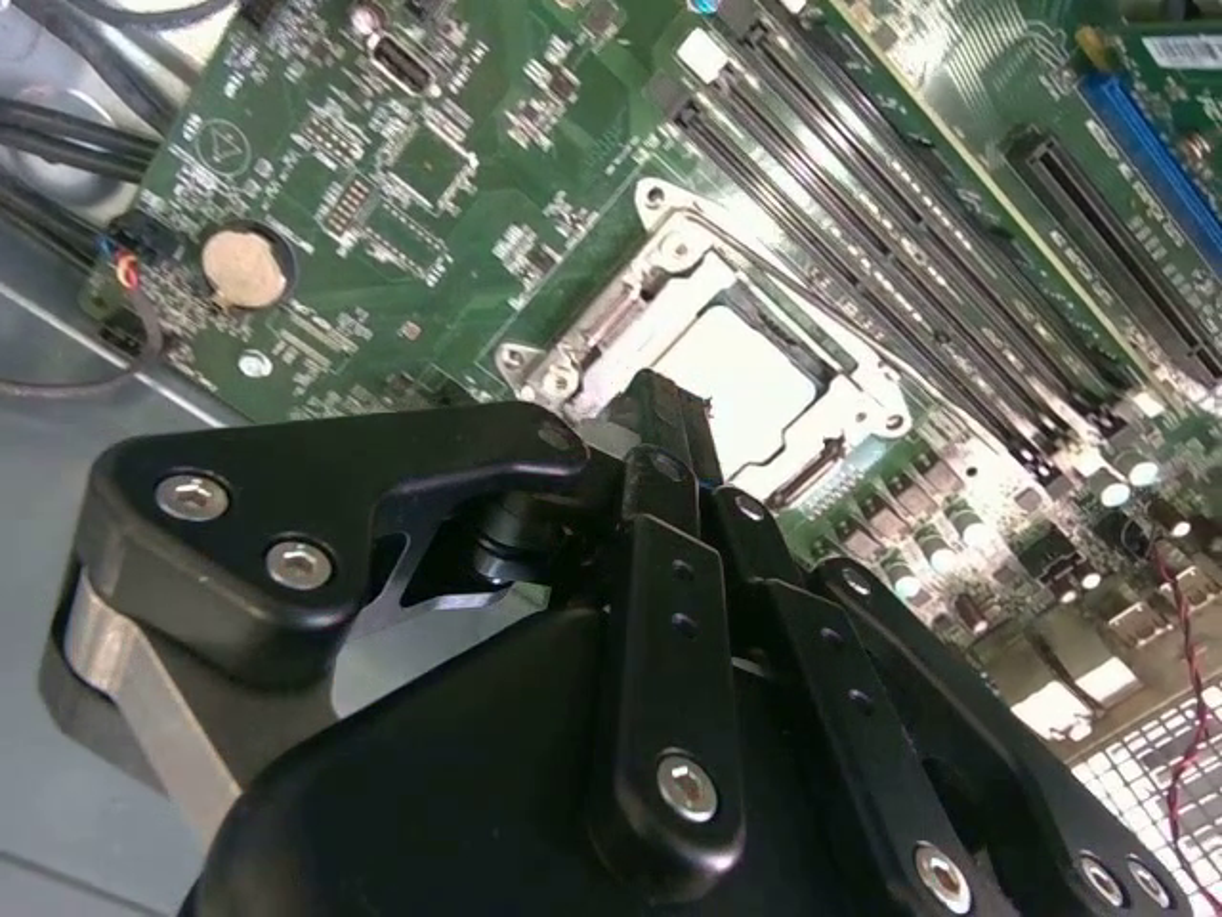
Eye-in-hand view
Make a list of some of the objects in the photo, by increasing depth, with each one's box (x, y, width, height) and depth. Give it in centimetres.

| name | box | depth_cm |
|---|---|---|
| red wire | [115, 252, 24, 38] | 17.3 |
| blue connector slot | [1083, 75, 139, 198] | 17.5 |
| black expansion slot | [1006, 132, 216, 254] | 17.9 |
| black cable | [0, 99, 158, 60] | 18.5 |
| black cable | [0, 124, 149, 59] | 18.6 |
| black cable | [13, 0, 165, 134] | 18.7 |
| black cable | [0, 290, 164, 109] | 18.7 |
| black memory slot | [722, 82, 343, 350] | 19.4 |
| green motherboard | [126, 0, 1096, 659] | 19.7 |
| black cable | [0, 176, 99, 74] | 20.0 |
| black memory slot | [741, 21, 389, 382] | 20.1 |
| red wire | [1151, 544, 71, 373] | 20.5 |
| black cable | [0, 204, 94, 69] | 20.5 |
| perforated metal panel | [1073, 684, 149, 233] | 22.4 |

